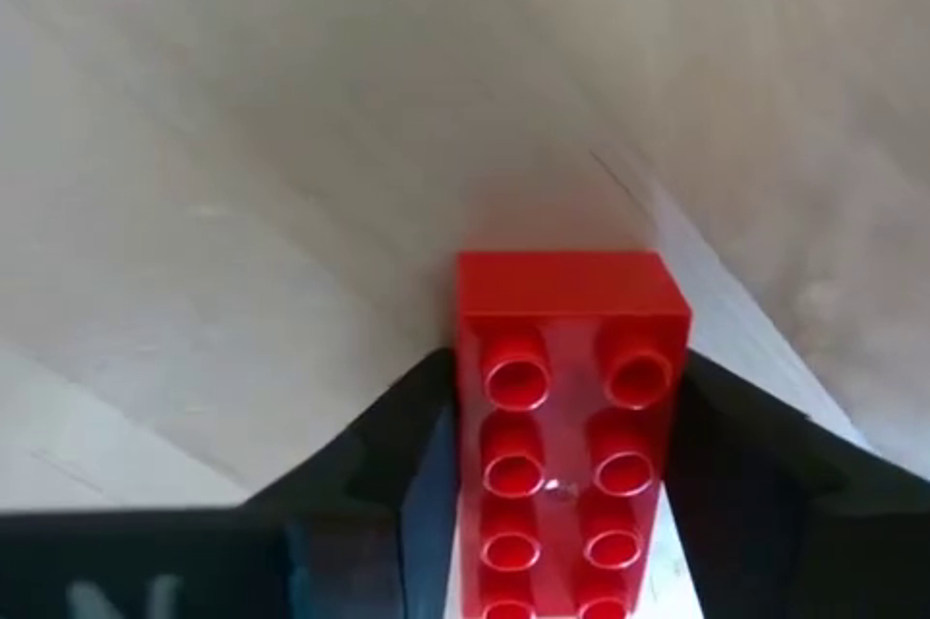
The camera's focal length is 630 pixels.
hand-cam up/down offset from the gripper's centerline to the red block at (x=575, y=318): 2.0 cm up
